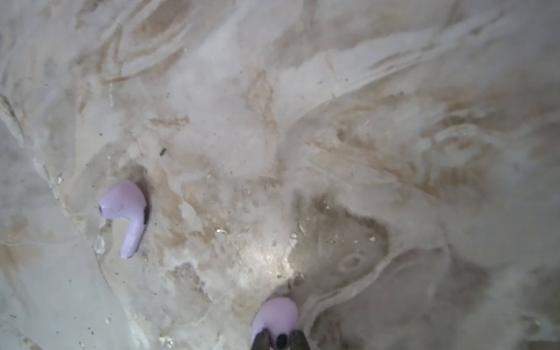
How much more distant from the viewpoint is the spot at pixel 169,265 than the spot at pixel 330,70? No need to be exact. 0.03 metres behind.
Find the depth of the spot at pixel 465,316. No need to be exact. Around 0.08 metres.
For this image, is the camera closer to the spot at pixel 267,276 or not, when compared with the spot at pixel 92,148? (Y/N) Y
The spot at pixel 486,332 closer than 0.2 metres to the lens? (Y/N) Y
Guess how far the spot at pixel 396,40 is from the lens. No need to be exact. 0.08 metres.
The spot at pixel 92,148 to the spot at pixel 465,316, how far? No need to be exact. Best guess: 0.16 metres.
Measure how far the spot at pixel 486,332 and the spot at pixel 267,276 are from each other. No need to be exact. It comes to 0.07 metres.
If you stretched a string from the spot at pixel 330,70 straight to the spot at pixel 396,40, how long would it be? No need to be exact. They're about 0.02 metres apart.
